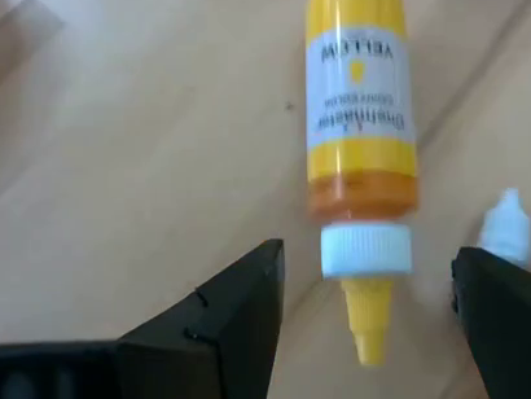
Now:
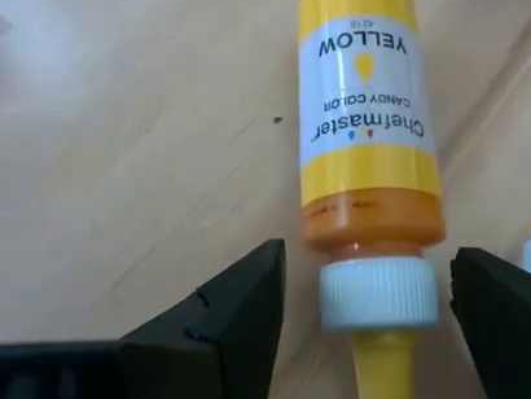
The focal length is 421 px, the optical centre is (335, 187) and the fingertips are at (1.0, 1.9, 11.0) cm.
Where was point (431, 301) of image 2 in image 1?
[407, 256]
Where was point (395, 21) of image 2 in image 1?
[385, 29]
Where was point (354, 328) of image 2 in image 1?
[347, 276]
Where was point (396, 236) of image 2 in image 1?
[380, 207]
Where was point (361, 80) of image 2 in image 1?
[354, 83]
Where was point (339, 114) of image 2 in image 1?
[337, 110]
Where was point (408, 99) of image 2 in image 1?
[392, 97]
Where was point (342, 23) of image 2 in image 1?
[341, 33]
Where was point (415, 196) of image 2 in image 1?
[394, 177]
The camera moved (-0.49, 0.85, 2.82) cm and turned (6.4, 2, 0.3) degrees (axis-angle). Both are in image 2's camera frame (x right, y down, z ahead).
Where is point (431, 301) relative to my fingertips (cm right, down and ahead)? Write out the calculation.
In image 1: (407, 256)
Lens distortion: small
Corrected for the turn = (407, 256) rotated by (-6.4, -2, -0.3) degrees = (394, 305)
Disparity in x = 394 - 431 = -37 px
Pixels from centre = 394 - 335 = 59 px
Depth = (focal length * move right - pixels from centre * move ahead) / disparity = (421 * (-0.49) - 59 * 2.82) / (-37) = (-206.29 - 166.38) / (-37) = -372.67 / (-37) = 10.1 cm
Right of the camera = (x - centre x) * depth / focal length = (431 - 335) * 10.1 / 421 = 2.3 cm
Down from the camera = (y - centre y) * depth / focal length = (301 - 187) * 10.1 / 421 = 2.7 cm
From the fingertips = (right, down, depth) - fingertips = (2.3, 2.7, 10.1) - (1.0, 1.9, 11.0) = (1.3, 0.8, -0.9) cm
Between the fingers? yes
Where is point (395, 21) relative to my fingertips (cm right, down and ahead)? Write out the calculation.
In image 1: (385, 29)
Lens distortion: small
Corrected for the turn = (385, 29) rotated by (-6.4, -2, -0.3) degrees = (368, 81)
Disparity in y = 81 - 21 = 60 px
Pixels from centre = 81 - 187 = -106 px
Depth = (focal length * move down - pixels from centre * move ahead) / disparity = (421 * 0.85 - (-106) * 2.82) / 60 = (357.85 - (-298.92)) / 60 = 656.77 / 60 = 10.9 cm
Right of the camera = (x - centre x) * depth / focal length = (395 - 335) * 10.9 / 421 = 1.6 cm
Down from the camera = (y - centre y) * depth / focal length = (21 - 187) * 10.9 / 421 = -4.3 cm
From the fingertips = (right, down, depth) - fingertips = (1.6, -4.3, 10.9) - (1.0, 1.9, 11.0) = (0.6, -6.2, -0.1) cm
Between the fingers? no
